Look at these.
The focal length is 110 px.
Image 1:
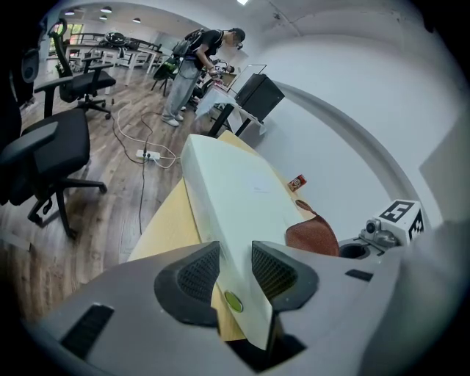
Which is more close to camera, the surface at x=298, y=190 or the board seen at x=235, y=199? The board seen at x=235, y=199.
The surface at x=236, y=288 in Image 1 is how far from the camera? 101 millimetres.
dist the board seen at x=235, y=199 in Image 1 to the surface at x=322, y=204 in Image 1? 1098 millimetres.
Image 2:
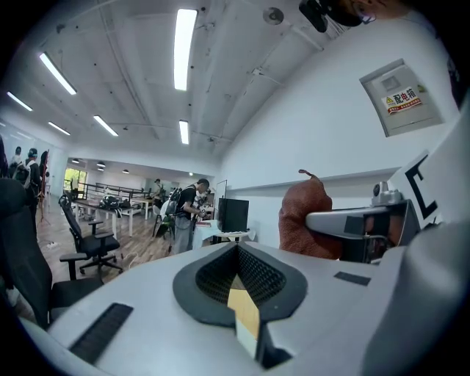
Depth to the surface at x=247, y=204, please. 1655 millimetres.
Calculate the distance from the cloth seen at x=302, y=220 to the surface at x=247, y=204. 1525 millimetres.
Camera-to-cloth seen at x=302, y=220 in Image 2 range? 145 millimetres.
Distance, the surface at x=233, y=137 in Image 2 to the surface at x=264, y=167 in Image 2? 2216 millimetres.
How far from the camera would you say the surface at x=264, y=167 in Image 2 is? 1677 millimetres.
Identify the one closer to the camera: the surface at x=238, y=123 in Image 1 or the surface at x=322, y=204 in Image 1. The surface at x=322, y=204 in Image 1.
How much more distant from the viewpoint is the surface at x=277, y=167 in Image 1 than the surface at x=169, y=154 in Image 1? 270 millimetres.
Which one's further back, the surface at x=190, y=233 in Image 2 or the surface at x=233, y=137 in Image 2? The surface at x=233, y=137 in Image 2.
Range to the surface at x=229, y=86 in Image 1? 2948 millimetres.
